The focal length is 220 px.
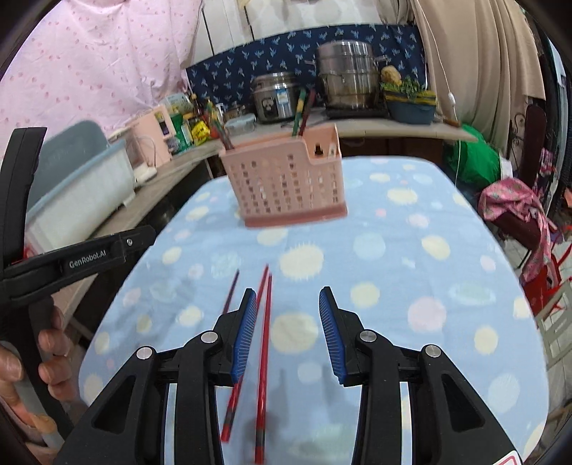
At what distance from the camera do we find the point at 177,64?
0.873m

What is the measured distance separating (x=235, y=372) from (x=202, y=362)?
1.2cm

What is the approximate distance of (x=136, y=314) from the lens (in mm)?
289

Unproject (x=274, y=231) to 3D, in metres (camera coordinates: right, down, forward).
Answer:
(-0.021, -0.014, 0.373)

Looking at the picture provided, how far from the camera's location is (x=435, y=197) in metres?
0.355

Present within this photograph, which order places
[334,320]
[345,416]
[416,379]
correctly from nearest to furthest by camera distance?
[416,379]
[334,320]
[345,416]

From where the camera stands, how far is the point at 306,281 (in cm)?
28.2

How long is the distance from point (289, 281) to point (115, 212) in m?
0.561

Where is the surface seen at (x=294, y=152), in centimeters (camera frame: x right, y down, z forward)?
(1.0, -12.4, 29.8)

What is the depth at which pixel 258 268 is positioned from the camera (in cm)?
31.8

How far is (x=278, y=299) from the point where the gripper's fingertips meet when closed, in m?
0.145

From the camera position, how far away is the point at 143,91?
749mm

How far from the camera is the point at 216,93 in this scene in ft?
3.735

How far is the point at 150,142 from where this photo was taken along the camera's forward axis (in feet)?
2.236

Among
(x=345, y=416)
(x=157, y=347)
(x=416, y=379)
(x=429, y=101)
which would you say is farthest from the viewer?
(x=429, y=101)

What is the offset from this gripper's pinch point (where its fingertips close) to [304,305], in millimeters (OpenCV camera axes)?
(19, 41, 125)

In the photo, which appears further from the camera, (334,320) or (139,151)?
(139,151)

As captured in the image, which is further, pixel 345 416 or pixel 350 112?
pixel 350 112

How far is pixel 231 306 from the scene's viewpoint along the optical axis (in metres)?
0.273

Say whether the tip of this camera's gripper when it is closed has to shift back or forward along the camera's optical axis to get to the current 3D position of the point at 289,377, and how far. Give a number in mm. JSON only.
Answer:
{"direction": "forward", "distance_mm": 62}

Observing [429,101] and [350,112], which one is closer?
[429,101]

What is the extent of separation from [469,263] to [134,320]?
510 mm

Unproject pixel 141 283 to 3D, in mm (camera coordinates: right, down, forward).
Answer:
(-275, 81, 345)

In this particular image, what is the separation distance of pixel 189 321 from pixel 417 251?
32.8cm

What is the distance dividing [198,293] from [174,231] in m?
0.221

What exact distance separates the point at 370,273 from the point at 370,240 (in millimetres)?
61

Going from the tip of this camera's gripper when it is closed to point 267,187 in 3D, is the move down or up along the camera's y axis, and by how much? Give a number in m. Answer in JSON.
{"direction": "up", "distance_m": 0.120}
